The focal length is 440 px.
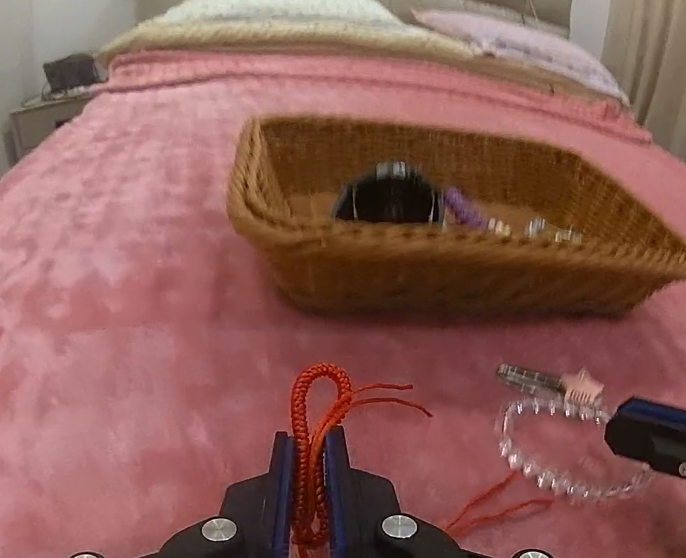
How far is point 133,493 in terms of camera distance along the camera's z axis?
0.126m

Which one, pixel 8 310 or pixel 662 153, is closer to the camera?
pixel 8 310

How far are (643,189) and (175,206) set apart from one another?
683mm

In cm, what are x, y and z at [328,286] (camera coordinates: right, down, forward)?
(-0.7, 0.3, 20.3)

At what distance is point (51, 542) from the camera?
10.2 cm

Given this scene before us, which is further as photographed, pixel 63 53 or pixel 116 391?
pixel 63 53

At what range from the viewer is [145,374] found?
17.1cm

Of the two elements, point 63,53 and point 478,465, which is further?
point 63,53

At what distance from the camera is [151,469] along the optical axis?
0.135 m

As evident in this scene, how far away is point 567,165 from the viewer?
1.132 feet

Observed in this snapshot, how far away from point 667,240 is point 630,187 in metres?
0.410

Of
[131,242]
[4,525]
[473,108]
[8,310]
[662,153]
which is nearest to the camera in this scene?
[4,525]

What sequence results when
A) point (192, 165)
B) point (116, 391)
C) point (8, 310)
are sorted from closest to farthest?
point (116, 391)
point (8, 310)
point (192, 165)

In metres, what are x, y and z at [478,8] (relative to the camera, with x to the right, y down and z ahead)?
(0.593, -1.176, 1.553)

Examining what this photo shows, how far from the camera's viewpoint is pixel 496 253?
0.179 meters

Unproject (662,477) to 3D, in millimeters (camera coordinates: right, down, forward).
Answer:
(156, 87, 151)

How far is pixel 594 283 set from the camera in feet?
0.712

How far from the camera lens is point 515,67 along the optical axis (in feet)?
3.823

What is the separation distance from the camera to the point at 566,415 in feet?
0.590

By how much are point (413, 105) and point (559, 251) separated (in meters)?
0.629

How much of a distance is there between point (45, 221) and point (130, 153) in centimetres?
15.7

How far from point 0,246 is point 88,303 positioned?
13.0 centimetres

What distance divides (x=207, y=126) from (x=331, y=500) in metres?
0.508
